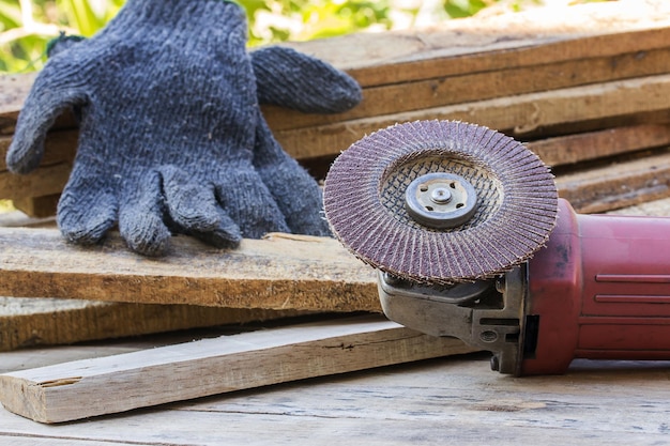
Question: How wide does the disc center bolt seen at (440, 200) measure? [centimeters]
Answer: 3.1 cm

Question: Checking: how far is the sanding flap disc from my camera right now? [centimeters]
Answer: 60.0 cm

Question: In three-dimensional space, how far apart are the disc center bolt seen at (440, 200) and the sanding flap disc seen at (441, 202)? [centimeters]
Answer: 0.1 cm

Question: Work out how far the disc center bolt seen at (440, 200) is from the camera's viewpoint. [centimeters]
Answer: 60.0 cm

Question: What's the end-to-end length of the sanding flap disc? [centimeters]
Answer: 10.1 cm

